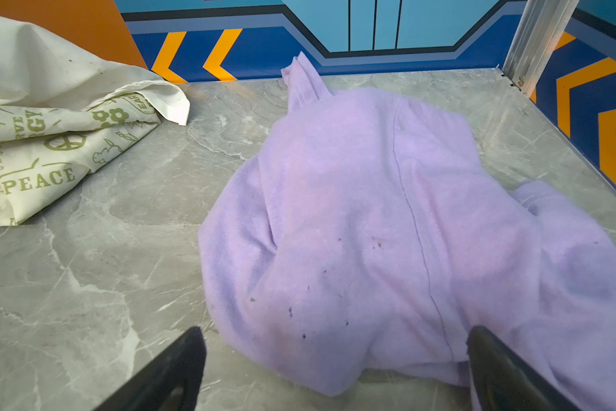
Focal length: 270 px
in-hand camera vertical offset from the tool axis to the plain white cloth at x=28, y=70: 7 cm up
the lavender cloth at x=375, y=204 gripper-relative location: 2 cm to the right, 1 cm up, 6 cm forward
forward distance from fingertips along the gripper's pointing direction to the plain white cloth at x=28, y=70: 20 cm
